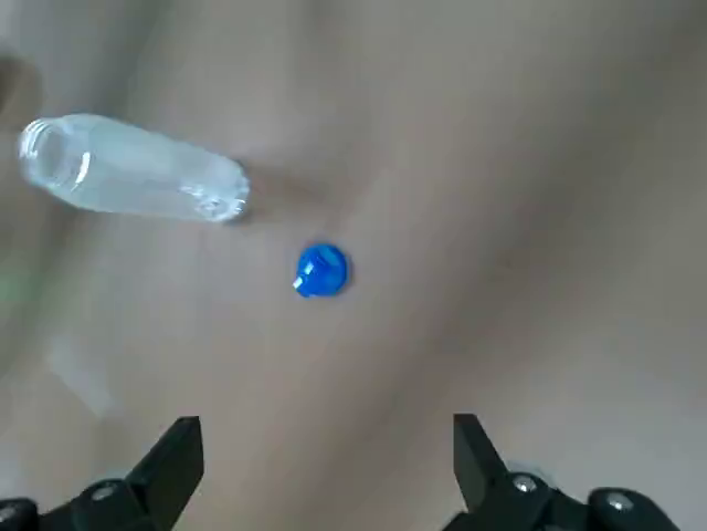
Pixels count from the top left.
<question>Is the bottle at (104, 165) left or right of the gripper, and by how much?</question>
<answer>210 mm to the left, more or less.</answer>
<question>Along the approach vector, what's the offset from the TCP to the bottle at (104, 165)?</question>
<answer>The bottle at (104, 165): 228 mm.</answer>
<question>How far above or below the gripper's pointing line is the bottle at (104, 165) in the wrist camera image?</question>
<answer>Moving 118 mm up aligns it.</answer>
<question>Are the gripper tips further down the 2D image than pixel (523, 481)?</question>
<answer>No.</answer>
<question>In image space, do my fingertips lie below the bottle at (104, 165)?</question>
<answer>Yes.</answer>
